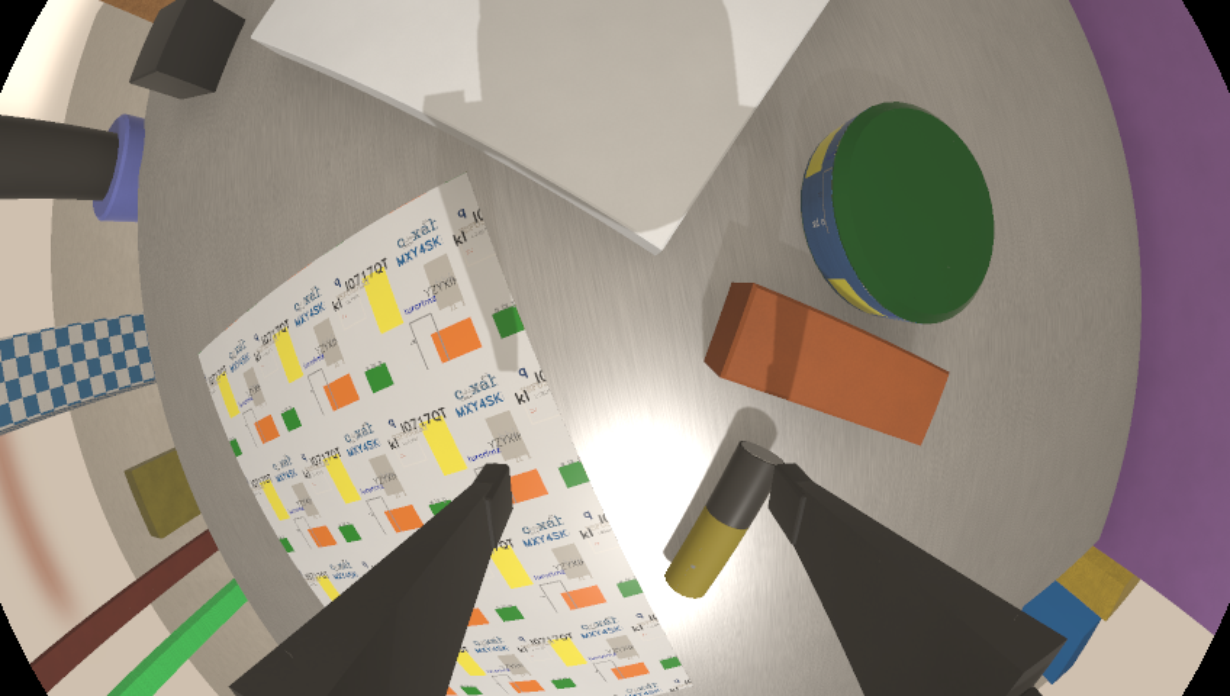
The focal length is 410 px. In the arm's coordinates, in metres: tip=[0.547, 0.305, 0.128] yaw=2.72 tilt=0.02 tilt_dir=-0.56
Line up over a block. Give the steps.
Block: pixel (823, 363)
Spot straight below the gripper: (638, 437)
Error right in the image ≈ 0.060 m
Error up in the image ≈ 0.037 m
Image right, in the arm's axes = (cos(yaw), sin(yaw)) = (cos(2.72), sin(2.72)) = (-0.912, 0.409)
Image up, in the arm's axes = (-sin(yaw), cos(yaw)) = (-0.409, -0.912)
Move = error right · image right + error up · image up = 0.060 · (-0.912, 0.409) + 0.037 · (-0.409, -0.912) = (-0.070, -0.009) m
New position = tip + move = (0.547, 0.305) + (-0.070, -0.009) = (0.477, 0.296) m
Length of the move = √((-0.070)² + (-0.009)²) = 0.071 m
Lined up before moving (within 0.02 m)? 0.071 ≥ 0.02, so no
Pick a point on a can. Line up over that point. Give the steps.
Can: pixel (898, 215)
Spot straight below the gripper: (638, 437)
Error right in the image ≈ 0.086 m
Error up in the image ≈ 0.089 m
Image right, in the arm's axes = (cos(yaw), sin(yaw)) = (cos(2.72), sin(2.72)) = (-0.912, 0.409)
Image up, in the arm's axes = (-sin(yaw), cos(yaw)) = (-0.409, -0.912)
Move = error right · image right + error up · image up = 0.086 · (-0.912, 0.409) + 0.089 · (-0.409, -0.912) = (-0.115, -0.046) m
New position = tip + move = (0.547, 0.305) + (-0.115, -0.046) = (0.432, 0.259) m
Length of the move = √((-0.115)² + (-0.046)²) = 0.124 m
Lined up before moving (within 0.02 m)? 0.124 ≥ 0.02, so no
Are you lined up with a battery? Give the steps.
Battery: pixel (723, 519)
Spot straight below the gripper: (638, 437)
Error right in the image ≈ 0.033 m
Error up in the image ≈ -0.027 m
Image right, in the arm's axes = (cos(yaw), sin(yaw)) = (cos(2.72), sin(2.72)) = (-0.912, 0.409)
Image up, in the arm's axes = (-sin(yaw), cos(yaw)) = (-0.409, -0.912)
Move = error right · image right + error up · image up = 0.033 · (-0.912, 0.409) + (-0.027) · (-0.409, -0.912) = (-0.019, 0.038) m
New position = tip + move = (0.547, 0.305) + (-0.019, 0.038) = (0.528, 0.343) m
Length of the move = √((-0.019)² + 0.038²) = 0.042 m
Lined up (within 0.02 m)? 0.042 ≥ 0.02, so no
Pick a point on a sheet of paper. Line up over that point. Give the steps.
Sheet of paper: pixel (409, 425)
Spot straight below the gripper: (638, 437)
Error right in the image ≈ -0.099 m
Error up in the image ≈ 0.001 m
Image right, in the arm's axes = (cos(yaw), sin(yaw)) = (cos(2.72), sin(2.72)) = (-0.912, 0.409)
Image up, in the arm's axes = (-sin(yaw), cos(yaw)) = (-0.409, -0.912)
Move = error right · image right + error up · image up = -0.099 · (-0.912, 0.409) + 0.001 · (-0.409, -0.912) = (0.090, -0.041) m
New position = tip + move = (0.547, 0.305) + (0.090, -0.041) = (0.637, 0.264) m
Length of the move = √(0.090² + (-0.041)²) = 0.099 m
Lined up before moving (within 0.02 m)? 0.099 ≥ 0.02, so no
